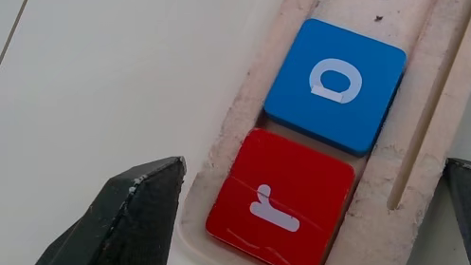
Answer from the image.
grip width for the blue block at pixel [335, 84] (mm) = 30
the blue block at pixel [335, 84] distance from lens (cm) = 10
